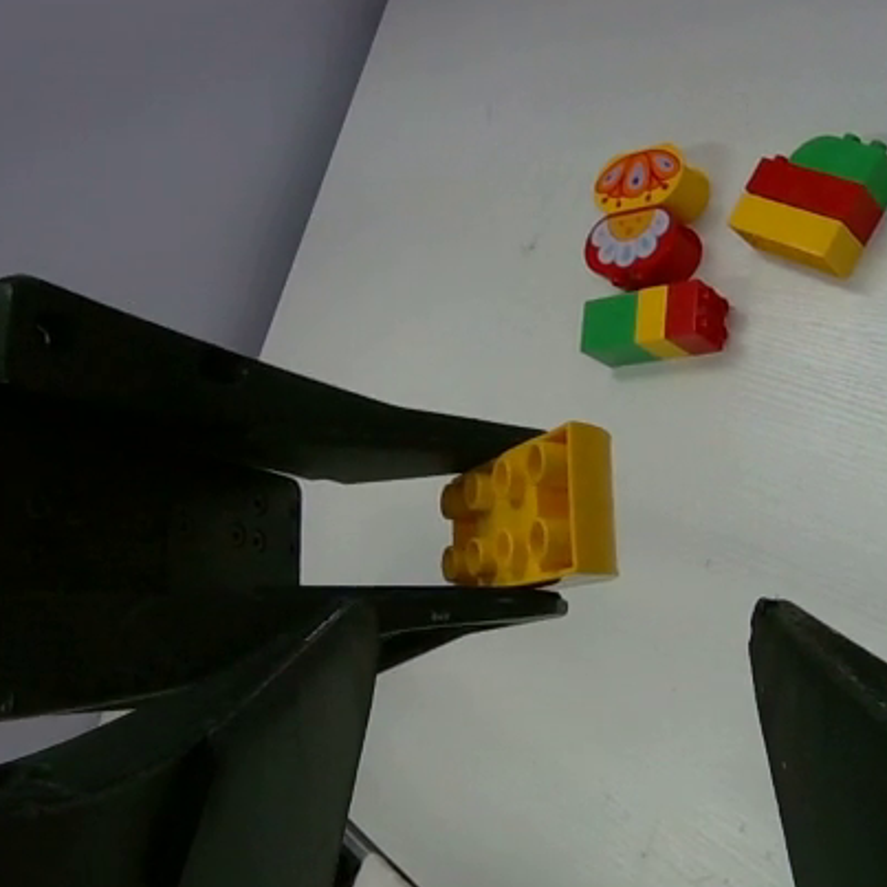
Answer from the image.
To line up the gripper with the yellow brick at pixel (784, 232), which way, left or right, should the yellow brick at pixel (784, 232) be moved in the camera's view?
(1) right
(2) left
2
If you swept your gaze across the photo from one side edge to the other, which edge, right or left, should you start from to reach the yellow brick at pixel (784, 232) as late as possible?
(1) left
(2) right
1
